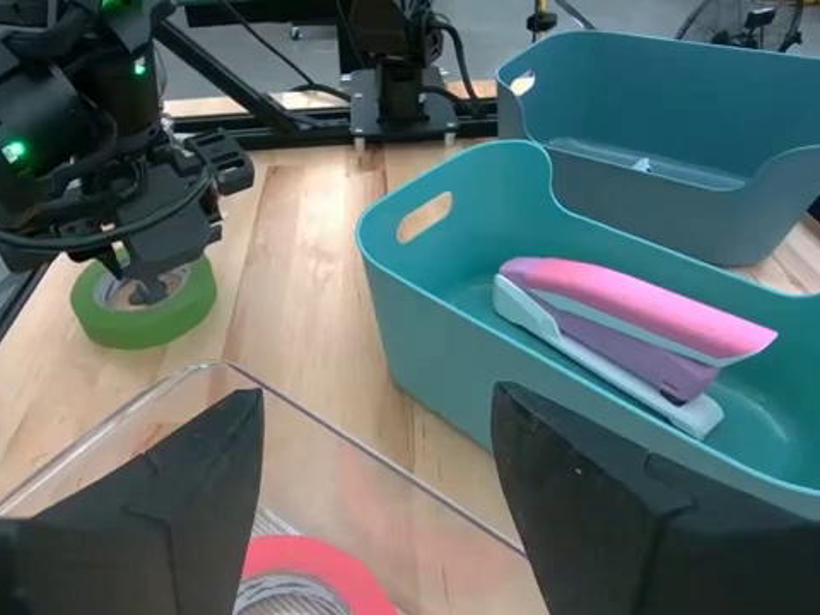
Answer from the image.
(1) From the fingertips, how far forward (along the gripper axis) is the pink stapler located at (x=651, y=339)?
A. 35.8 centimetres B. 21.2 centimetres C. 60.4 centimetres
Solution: B
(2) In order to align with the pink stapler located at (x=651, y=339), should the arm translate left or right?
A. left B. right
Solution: B
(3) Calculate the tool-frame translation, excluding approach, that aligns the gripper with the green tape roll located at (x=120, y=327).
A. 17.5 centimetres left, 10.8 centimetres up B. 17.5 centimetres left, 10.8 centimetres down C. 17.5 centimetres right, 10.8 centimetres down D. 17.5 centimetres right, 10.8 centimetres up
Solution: B
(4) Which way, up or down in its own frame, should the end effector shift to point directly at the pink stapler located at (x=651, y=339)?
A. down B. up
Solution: A
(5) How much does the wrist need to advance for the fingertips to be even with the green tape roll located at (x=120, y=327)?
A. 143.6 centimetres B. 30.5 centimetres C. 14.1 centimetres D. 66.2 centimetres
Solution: B
